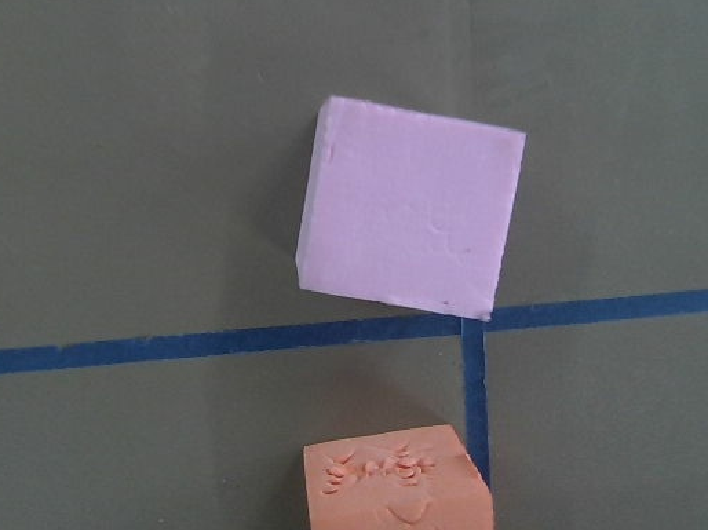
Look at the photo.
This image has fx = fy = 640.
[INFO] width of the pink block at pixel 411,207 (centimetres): 6.4
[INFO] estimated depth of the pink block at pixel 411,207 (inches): 7.7
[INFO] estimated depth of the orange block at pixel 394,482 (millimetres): 219
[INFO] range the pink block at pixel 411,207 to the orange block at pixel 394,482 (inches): 3.8
